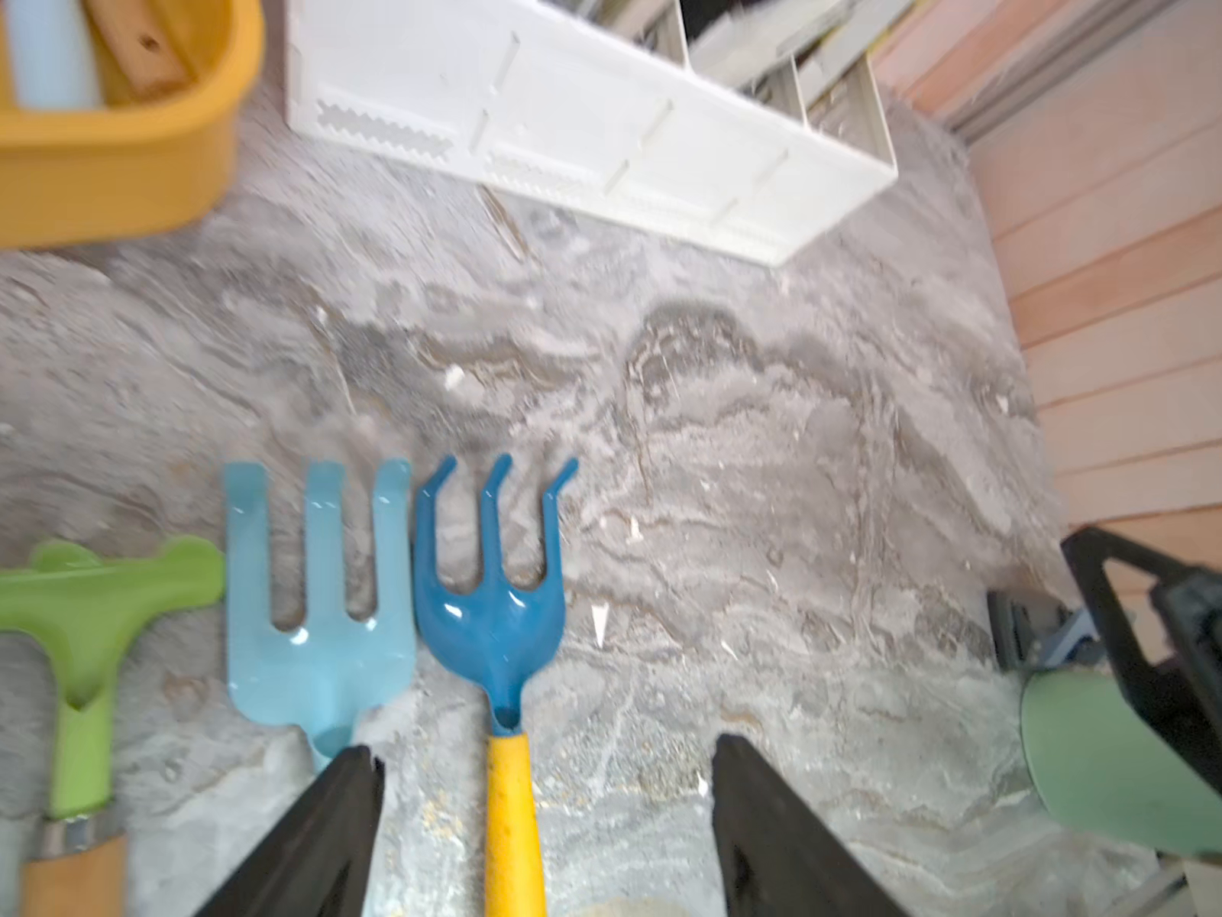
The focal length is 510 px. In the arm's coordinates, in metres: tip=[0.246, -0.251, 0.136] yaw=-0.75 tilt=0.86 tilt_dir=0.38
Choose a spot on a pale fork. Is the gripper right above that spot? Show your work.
Pale fork: pixel (314, 604)
Going straight down, the gripper lands at: (402, 691)
Gap right in the image ≈ -0.036 m
Gap up in the image ≈ 0.030 m
Image right, in the arm's axes = (cos(yaw), sin(yaw)) = (cos(-0.75), sin(-0.75)) = (0.732, -0.682)
Image up, in the arm's axes = (-sin(yaw), cos(yaw)) = (0.682, 0.732)
Move = gap right · image right + gap up · image up = -0.036 · (0.732, -0.682) + 0.030 · (0.682, 0.732) = (-0.006, 0.047) m
Goal = tip + move = (0.246, -0.251) + (-0.006, 0.047) = (0.240, -0.204) m
Distance to move = √((-0.006)² + 0.047²) = 0.047 m
Lined up (within 0.02 m)? 0.047 ≥ 0.02, so no
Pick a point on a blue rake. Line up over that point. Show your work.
Blue rake: pixel (494, 604)
Going straight down, the gripper lands at: (402, 691)
Gap right in the image ≈ 0.035 m
Gap up in the image ≈ 0.031 m
Image right, in the arm's axes = (cos(yaw), sin(yaw)) = (cos(-0.75), sin(-0.75)) = (0.732, -0.682)
Image up, in the arm's axes = (-sin(yaw), cos(yaw)) = (0.682, 0.732)
Move = gap right · image right + gap up · image up = 0.035 · (0.732, -0.682) + 0.031 · (0.682, 0.732) = (0.047, -0.001) m
Goal = tip + move = (0.246, -0.251) + (0.047, -0.001) = (0.293, -0.252) m
Distance to move = √(0.047² + (-0.001)²) = 0.047 m
Lined up already (within 0.02 m)? 0.047 ≥ 0.02, so no
